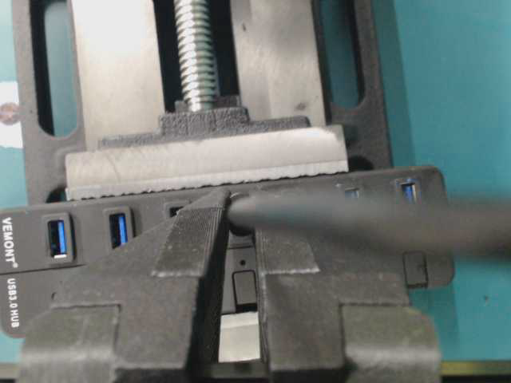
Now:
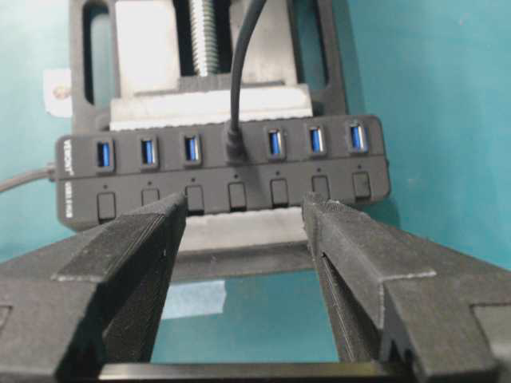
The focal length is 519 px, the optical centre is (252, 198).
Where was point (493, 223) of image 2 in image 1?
out of view
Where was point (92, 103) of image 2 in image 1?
[50, 131]
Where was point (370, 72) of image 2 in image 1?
[419, 77]
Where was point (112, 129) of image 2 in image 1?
[69, 198]
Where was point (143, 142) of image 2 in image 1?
[112, 216]
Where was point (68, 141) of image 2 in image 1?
[8, 219]
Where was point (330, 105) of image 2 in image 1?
[367, 133]
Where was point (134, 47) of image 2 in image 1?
[99, 61]
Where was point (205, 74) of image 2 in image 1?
[198, 107]
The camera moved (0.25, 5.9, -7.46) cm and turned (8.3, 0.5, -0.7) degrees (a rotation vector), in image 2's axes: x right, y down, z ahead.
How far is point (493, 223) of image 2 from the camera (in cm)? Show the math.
In image 1: out of view, so can't triangulate
Depth by eye ≈ 31.1 cm
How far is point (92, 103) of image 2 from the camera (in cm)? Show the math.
In image 1: (50, 131)
Lens distortion: small
Corrected for the turn = (50, 131) rotated by (-8.3, -0.5, 0.7) degrees = (47, 204)
Disparity in y = 204 - 103 = 101 px
Pixels from centre = 204 - 198 = 6 px
Depth = (focal length × move down - pixels from centre × move ahead) / disparity = (519 × 5.9 - 6 × (-7.46)) / 101 = (3062.1 - (-44.76)) / 101 = 3106.86 / 101 = 30.8 cm
